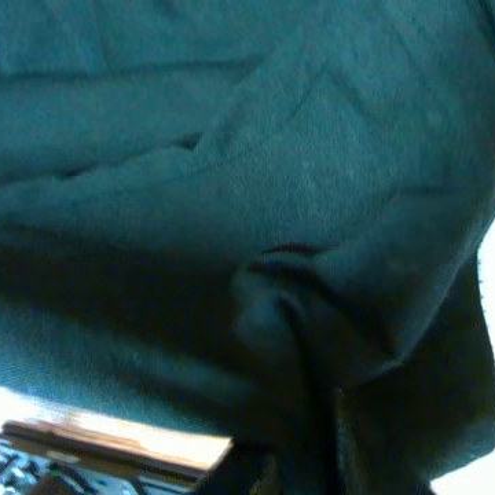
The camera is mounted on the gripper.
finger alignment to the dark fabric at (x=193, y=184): Left by 5 centimeters / up by 1 centimeter.
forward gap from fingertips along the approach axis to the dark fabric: 12 centimeters.
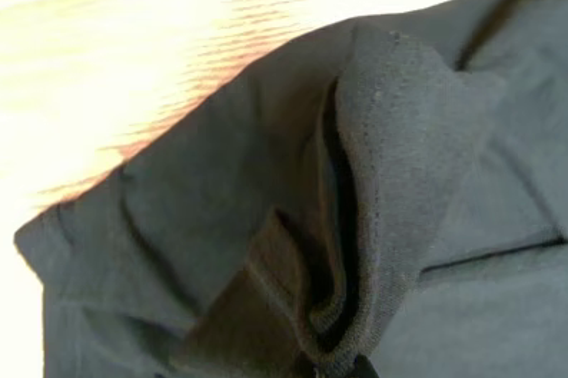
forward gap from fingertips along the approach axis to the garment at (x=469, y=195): 18 centimeters.
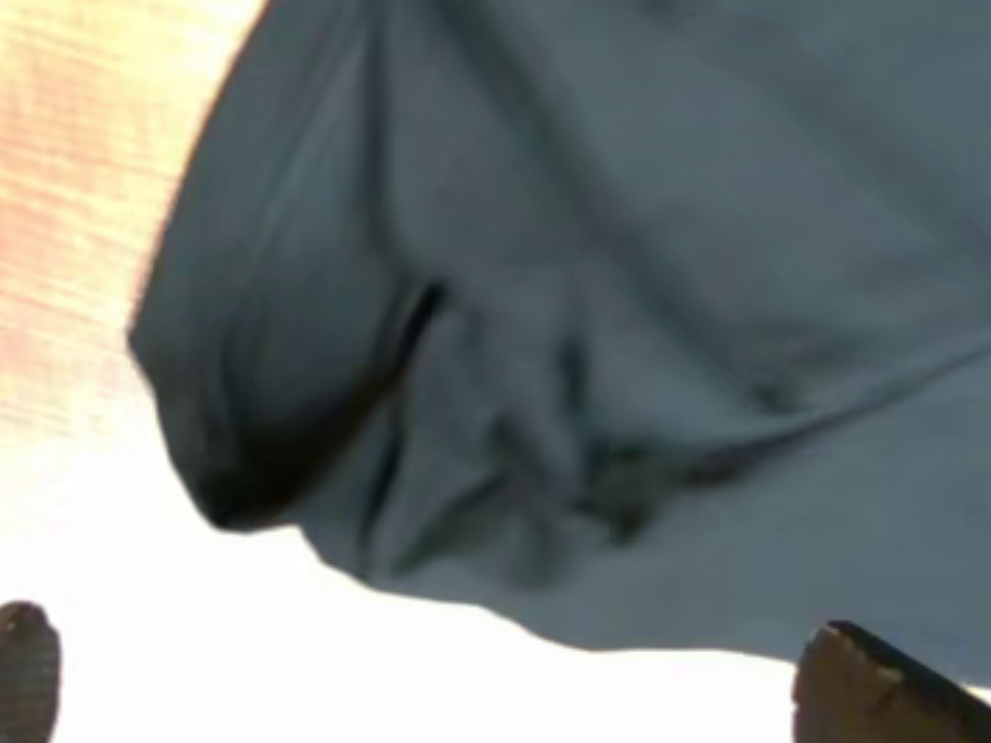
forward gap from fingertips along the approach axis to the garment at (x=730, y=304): 15 centimeters.
